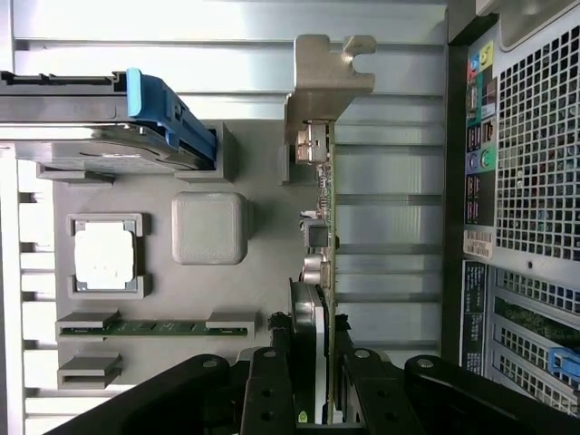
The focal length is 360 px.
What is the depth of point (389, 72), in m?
0.279
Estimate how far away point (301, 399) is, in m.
0.130
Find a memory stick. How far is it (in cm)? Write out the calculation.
Location: (144, 327)
Edges: (63, 328), (246, 327)
Apparent size = √((246 - 63)² + (328 - 327)²) = 183 px
Physical size ≈ 13.6 cm
Depth = focal length · physical size / apparent size = 360 · 13.6 / 183 = 26.8 cm
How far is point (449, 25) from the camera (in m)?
0.261
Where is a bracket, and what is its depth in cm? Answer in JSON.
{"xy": [328, 80], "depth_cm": 11.2}
